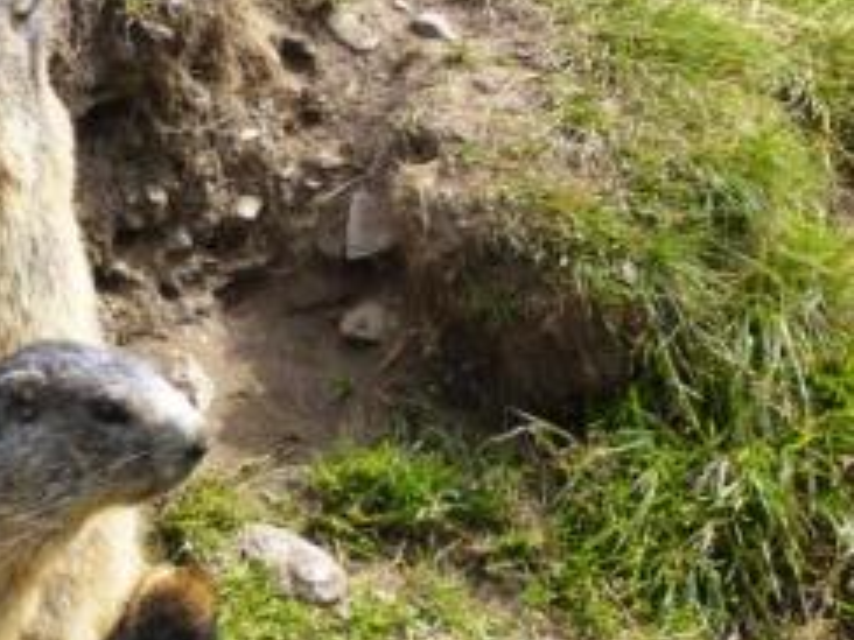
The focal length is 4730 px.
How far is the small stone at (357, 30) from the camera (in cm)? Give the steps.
Edges: (332, 12), (373, 51)
Actual span ≈ 4.3 cm
Span in the image = √((373 − 332)² + (51 − 12)²) = 57 px
Distance from the camera = focal length × actual span ÷ span in the image = 4730 × 4.3 ÷ 57 = 356.8 cm
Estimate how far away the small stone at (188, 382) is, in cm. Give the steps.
Edges: (168, 356), (213, 406)
Actual span ≈ 4.6 cm
Span in the image = √((213 − 168)² + (406 − 356)²) = 67 px
Distance from the camera = focal length × actual span ÷ span in the image = 4730 × 4.6 ÷ 67 = 324.7 cm
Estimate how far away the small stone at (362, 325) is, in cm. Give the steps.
Edges: (338, 321), (393, 321)
Actual span ≈ 3.9 cm
Span in the image = 393 − 338 = 55 px
Distance from the camera = focal length × actual span ÷ span in the image = 4730 × 3.9 ÷ 55 = 335.4 cm
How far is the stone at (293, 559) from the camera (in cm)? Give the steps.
Edges: (244, 526), (345, 598)
Actual span ≈ 7.8 cm
Span in the image = √((345 − 244)² + (598 − 526)²) = 124 px
Distance from the camera = focal length × actual span ÷ span in the image = 4730 × 7.8 ÷ 124 = 297.5 cm
